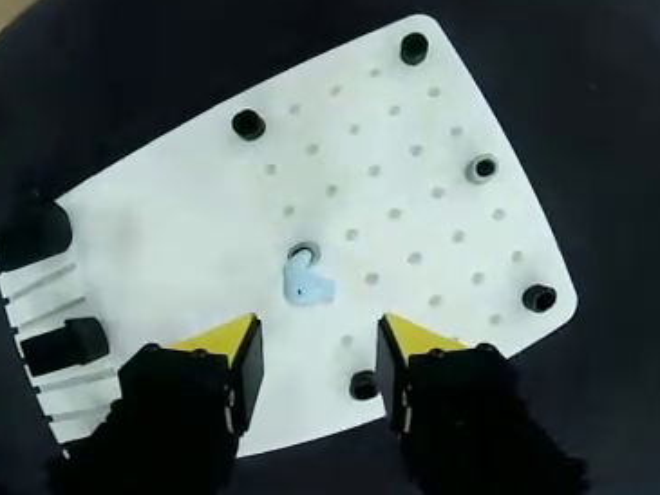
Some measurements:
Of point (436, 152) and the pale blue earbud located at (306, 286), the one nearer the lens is the pale blue earbud located at (306, 286).
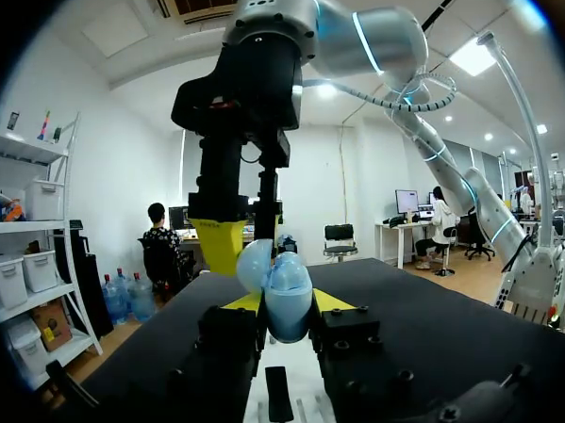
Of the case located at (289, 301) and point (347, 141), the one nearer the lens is the case located at (289, 301).
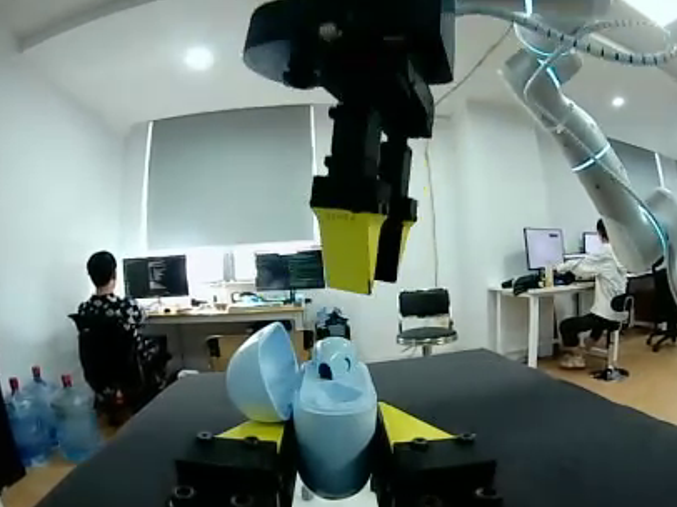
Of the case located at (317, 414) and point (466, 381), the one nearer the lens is the case located at (317, 414).
